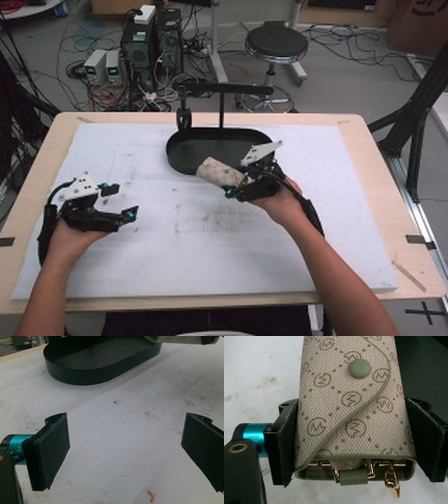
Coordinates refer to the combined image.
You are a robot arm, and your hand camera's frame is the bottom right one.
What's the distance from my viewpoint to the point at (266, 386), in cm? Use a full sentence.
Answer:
In this image, the depth of the point at (266, 386) is roughly 20.8 centimeters.
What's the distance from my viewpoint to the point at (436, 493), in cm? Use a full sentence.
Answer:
In this image, the depth of the point at (436, 493) is roughly 15.5 centimeters.
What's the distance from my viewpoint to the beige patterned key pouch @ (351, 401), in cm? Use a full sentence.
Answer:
In this image, the depth of the beige patterned key pouch @ (351, 401) is roughly 8.1 centimeters.
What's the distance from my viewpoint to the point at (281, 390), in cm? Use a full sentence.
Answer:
In this image, the depth of the point at (281, 390) is roughly 20.7 centimeters.
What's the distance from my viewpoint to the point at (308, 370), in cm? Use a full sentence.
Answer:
In this image, the depth of the point at (308, 370) is roughly 9.4 centimeters.
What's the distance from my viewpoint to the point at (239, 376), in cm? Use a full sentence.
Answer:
In this image, the depth of the point at (239, 376) is roughly 21.5 centimeters.
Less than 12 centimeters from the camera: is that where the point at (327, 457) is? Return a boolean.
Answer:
True
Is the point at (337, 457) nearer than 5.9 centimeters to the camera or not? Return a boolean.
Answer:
False
